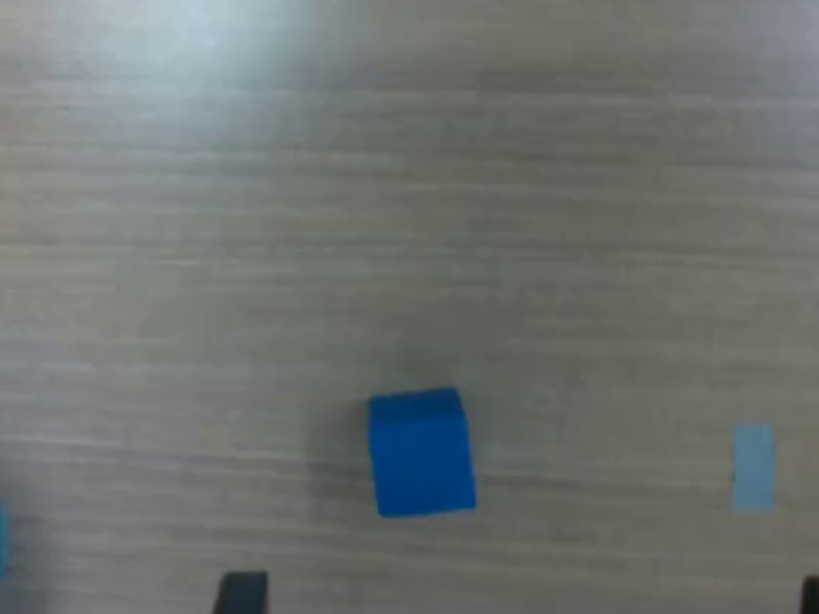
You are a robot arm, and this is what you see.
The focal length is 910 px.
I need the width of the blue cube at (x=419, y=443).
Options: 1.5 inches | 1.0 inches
1.0 inches
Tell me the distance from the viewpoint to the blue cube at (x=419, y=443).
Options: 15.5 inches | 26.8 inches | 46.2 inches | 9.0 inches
9.0 inches
